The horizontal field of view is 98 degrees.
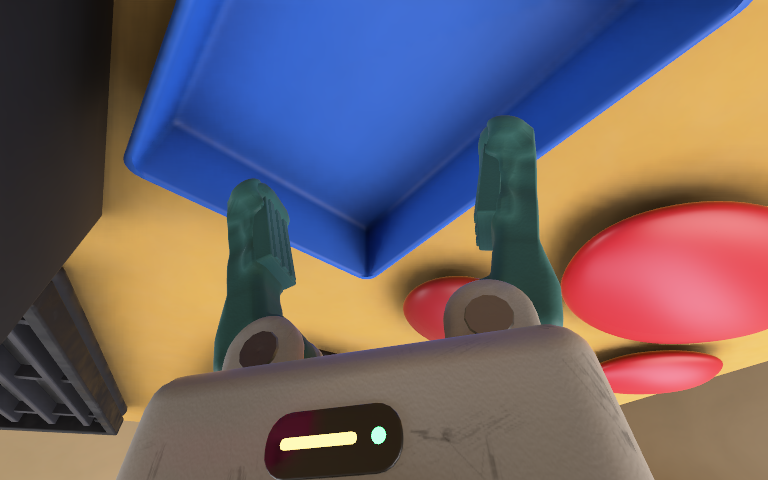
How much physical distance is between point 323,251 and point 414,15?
6.37 inches

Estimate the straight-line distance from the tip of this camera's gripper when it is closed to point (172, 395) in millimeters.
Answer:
88

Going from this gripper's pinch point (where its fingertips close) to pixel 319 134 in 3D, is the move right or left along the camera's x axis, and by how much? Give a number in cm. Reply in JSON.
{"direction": "left", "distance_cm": 4.2}

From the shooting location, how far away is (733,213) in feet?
0.863

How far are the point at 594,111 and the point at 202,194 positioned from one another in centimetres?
22.7

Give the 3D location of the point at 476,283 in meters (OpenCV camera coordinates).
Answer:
(0.020, 0.009, 0.070)

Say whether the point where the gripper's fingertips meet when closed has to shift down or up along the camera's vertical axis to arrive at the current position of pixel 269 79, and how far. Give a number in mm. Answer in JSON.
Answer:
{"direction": "up", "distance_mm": 75}

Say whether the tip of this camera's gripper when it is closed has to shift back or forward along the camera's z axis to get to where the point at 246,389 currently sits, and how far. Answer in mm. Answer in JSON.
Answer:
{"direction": "back", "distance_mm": 69}

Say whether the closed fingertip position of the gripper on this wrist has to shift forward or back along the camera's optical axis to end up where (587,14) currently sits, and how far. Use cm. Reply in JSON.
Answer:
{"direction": "forward", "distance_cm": 6.4}

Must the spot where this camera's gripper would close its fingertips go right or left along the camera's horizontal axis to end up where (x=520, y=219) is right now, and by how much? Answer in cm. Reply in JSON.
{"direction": "right", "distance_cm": 3.7}

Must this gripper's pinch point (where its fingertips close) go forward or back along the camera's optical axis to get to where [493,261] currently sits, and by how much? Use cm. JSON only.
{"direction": "back", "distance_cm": 4.4}

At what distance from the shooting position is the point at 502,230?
0.264 ft

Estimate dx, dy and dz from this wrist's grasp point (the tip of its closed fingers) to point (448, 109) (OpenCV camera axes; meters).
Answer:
(0.047, -0.063, 0.102)

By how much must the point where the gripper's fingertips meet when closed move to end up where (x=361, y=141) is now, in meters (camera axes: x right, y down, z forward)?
(-0.013, -0.046, 0.117)

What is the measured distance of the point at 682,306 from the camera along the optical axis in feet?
1.095

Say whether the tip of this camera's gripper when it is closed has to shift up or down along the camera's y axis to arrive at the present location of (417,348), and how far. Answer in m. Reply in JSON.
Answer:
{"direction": "down", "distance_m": 0.041}

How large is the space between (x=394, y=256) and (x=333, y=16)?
157 millimetres

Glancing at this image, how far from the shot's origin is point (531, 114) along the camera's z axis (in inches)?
8.00

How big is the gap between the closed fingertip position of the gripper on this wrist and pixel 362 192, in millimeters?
153

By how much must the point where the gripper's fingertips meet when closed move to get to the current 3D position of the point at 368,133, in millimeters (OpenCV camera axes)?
(-8, -51, 113)
